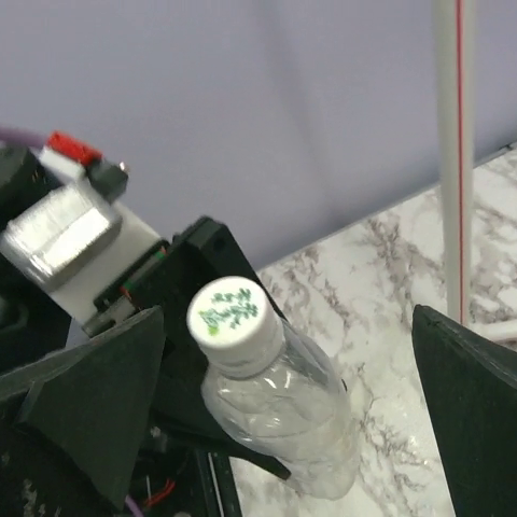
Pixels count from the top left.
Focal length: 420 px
(1) I'm about to grab the cap. How wide is it?
Solution: I'd say 2.8 centimeters.
(2) What distance separates the cap at pixel 233,322 from the bottle at pixel 274,392?
Solution: About 4.3 centimeters, straight-line.
(3) How far back from the lens is the bottle?
Solution: About 17.3 centimeters.
